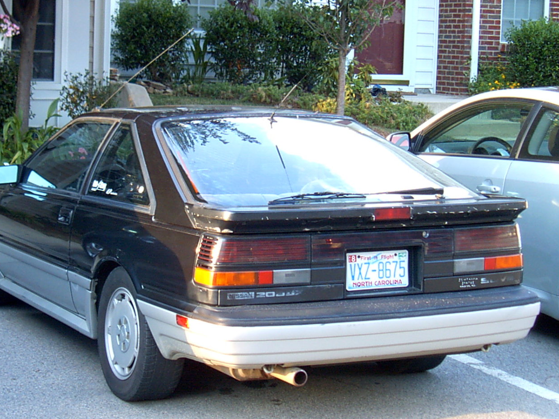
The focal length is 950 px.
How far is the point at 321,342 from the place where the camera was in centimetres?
410

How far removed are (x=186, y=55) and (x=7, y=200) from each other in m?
8.90

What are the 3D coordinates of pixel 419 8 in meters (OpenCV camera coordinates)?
(2.39, -3.45, 16.61)

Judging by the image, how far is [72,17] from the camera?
1255 cm

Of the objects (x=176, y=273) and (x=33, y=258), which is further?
(x=33, y=258)

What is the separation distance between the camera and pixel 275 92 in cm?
1356

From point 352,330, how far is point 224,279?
1.99ft

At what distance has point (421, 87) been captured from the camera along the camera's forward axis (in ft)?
55.0

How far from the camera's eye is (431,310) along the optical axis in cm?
434

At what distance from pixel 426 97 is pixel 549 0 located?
2965mm

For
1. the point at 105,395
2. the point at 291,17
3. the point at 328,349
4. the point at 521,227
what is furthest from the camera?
the point at 291,17

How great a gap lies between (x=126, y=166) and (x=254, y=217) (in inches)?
47.7

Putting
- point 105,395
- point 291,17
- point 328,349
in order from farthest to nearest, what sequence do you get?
point 291,17 → point 105,395 → point 328,349

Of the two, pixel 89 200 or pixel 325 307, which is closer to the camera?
pixel 325 307

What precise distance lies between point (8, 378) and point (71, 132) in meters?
1.62

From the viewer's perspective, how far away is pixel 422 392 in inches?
203

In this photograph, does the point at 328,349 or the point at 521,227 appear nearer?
the point at 328,349

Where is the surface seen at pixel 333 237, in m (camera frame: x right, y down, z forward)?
(0.24, 0.12, 4.21)

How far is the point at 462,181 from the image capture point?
6.77 metres

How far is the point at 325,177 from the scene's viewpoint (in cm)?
475

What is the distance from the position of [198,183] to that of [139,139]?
0.62 meters

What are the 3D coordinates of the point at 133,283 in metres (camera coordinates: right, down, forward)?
(-0.70, 0.35, 4.56)

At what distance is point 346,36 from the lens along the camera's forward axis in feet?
36.7
